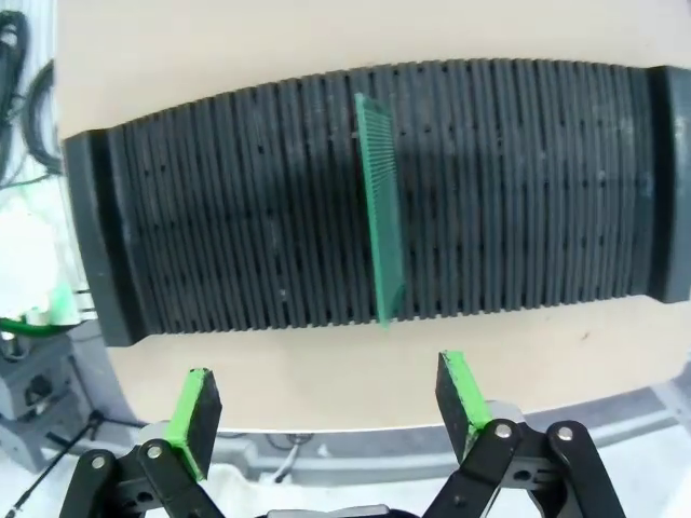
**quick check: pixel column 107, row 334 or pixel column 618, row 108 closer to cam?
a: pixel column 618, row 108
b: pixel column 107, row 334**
a

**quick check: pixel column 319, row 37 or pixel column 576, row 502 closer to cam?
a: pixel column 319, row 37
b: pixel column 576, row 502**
b

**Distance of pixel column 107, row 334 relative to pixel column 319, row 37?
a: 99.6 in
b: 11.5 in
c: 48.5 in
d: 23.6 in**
b

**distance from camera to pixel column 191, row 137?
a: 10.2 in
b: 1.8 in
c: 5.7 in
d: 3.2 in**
a

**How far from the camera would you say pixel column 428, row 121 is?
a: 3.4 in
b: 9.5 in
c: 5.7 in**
b

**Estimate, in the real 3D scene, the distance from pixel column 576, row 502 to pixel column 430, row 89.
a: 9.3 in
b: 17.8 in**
a

